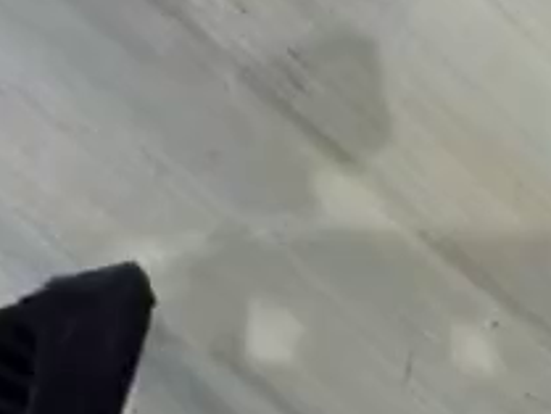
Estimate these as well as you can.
How far back from the lens is the spot at pixel column 164, row 170? Reply in plain English.
Maybe 38 cm.

Quick sanity check: the spot at pixel column 272, row 72 more than 20 cm out from the camera? (yes/no)
yes

What depth does the camera see the spot at pixel column 30, row 83 at? Reply in plain English.
Around 38 cm.

